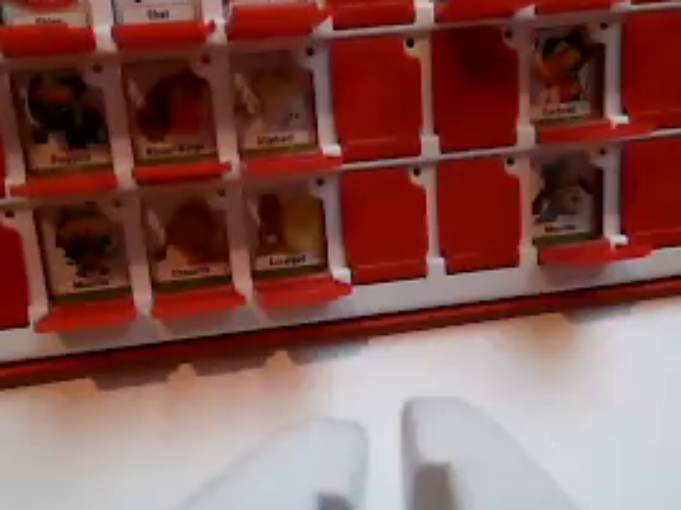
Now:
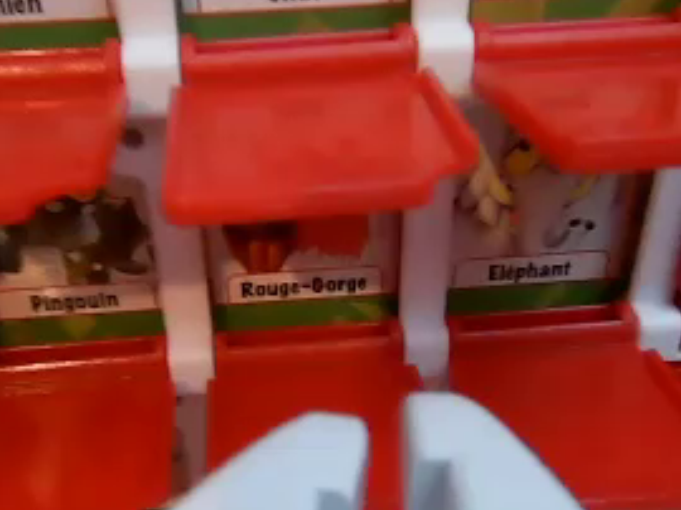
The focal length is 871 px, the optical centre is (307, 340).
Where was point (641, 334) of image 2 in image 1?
[328, 161]
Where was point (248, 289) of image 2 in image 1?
[149, 150]
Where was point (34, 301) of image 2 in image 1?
[53, 158]
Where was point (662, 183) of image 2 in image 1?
[316, 85]
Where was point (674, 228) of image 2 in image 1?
[327, 107]
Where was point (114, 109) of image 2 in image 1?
[92, 39]
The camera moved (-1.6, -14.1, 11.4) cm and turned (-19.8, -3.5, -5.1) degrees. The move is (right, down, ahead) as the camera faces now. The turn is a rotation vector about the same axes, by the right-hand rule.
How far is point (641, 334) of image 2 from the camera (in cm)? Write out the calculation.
Match in image 1: (328, 161)
Lens distortion: small
With the camera's turn undone = (328, 161) rotated by (19.8, 3.5, 5.1) degrees = (422, -187)
Shift in y = -187 - 334 = -521 px
Pixels from centre = -187 - 340 = -527 px
Depth = (focal length · move down - pixels from centre · move ahead) / shift = (871 · (-14.1) - (-527) · 11.4) / (-521) = (-12281.1 - (-6007.8)) / (-521) = -6273.3 / (-521) = 12.0 cm
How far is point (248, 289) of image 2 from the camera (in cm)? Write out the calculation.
Match in image 1: (149, 150)
Lens distortion: small
With the camera's turn undone = (149, 150) rotated by (19.8, 3.5, 5.1) degrees = (219, -216)
Shift in y = -216 - 289 = -505 px
Pixels from centre = -216 - 340 = -556 px
Depth = (focal length · move down - pixels from centre · move ahead) / shift = (871 · (-14.1) - (-556) · 11.4) / (-505) = (-12281.1 - (-6338.4)) / (-505) = -5942.7 / (-505) = 11.8 cm
